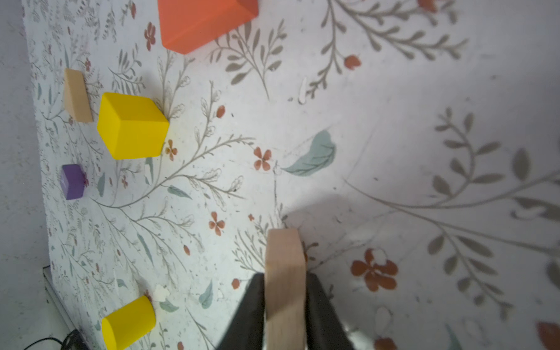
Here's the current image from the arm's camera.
closer to viewer the spot at pixel column 166, row 111 vs the orange brick seen at column 205, row 14	The orange brick seen at column 205, row 14.
closer to viewer the spot at pixel column 296, row 62 vs the counter seen at column 408, row 114	The counter seen at column 408, row 114.
closer to viewer the spot at pixel column 519, row 232 vs the spot at pixel column 369, row 347	The spot at pixel column 519, row 232.
lens-to-spot at pixel column 402, row 76 distance	7.0 cm.
the tan block seen at column 285, row 276 z distance from camera	7.5 cm.
range to the spot at pixel column 427, row 206	7.1 cm.
measured depth of the spot at pixel column 344, row 37	7.9 cm.
